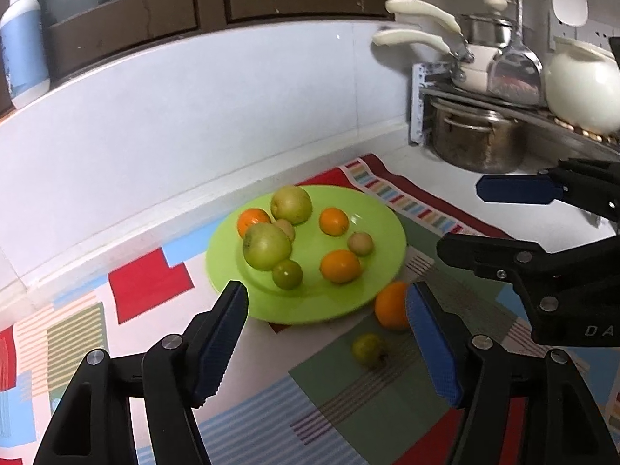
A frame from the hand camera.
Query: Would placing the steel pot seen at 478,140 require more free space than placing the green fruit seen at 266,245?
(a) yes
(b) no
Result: a
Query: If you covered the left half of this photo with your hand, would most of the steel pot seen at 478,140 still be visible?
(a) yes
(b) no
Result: a
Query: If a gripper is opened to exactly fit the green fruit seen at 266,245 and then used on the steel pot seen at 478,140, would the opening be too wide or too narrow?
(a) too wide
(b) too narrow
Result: b
